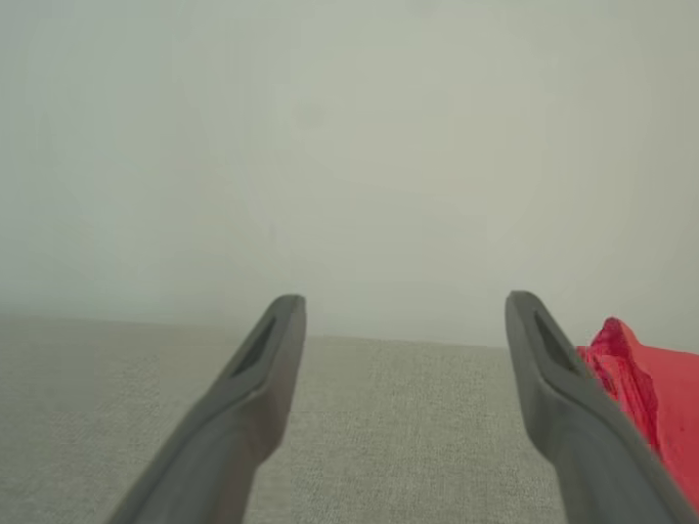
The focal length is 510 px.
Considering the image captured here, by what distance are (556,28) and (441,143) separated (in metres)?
0.135

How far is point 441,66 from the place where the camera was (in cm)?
44.2

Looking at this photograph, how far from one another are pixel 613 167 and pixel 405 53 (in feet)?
0.702

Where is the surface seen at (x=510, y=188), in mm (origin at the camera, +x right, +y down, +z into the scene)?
(153, -70, 463)

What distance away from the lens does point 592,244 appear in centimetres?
46.2

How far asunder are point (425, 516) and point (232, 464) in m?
0.182

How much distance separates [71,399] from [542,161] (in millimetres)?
410

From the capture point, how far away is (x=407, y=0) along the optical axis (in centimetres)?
43.1

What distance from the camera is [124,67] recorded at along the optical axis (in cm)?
50.5

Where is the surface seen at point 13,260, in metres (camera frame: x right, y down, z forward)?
(-0.371, 0.000, 0.607)

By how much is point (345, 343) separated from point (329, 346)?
0.042 feet

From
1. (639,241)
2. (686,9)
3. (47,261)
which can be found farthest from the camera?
(47,261)

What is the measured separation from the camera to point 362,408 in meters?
0.302

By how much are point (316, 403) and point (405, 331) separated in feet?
0.792

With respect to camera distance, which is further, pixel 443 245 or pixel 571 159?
pixel 443 245

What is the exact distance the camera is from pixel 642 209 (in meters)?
0.441

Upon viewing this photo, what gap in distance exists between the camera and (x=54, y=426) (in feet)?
0.978

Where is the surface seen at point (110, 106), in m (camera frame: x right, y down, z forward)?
(-0.227, -0.148, 0.522)

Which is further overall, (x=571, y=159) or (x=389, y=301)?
(x=389, y=301)

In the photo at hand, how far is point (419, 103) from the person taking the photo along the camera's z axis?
0.457 metres

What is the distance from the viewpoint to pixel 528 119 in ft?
1.442

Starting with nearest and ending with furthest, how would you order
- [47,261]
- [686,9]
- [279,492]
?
[279,492] < [686,9] < [47,261]

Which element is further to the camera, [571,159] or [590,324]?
[590,324]
